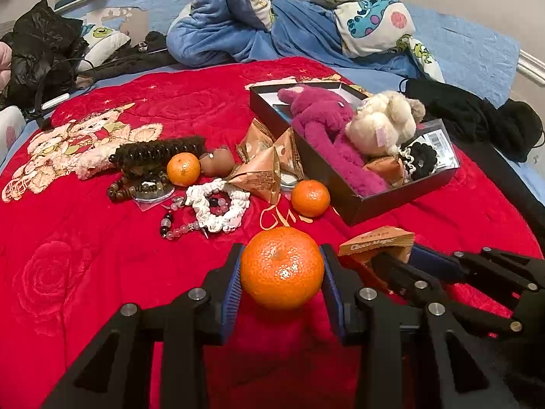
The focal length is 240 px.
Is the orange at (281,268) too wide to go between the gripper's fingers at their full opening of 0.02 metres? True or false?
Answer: true
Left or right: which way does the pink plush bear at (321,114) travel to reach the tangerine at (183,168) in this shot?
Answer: left
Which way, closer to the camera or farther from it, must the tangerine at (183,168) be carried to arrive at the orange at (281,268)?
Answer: closer
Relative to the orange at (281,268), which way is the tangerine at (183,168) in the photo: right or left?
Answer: left
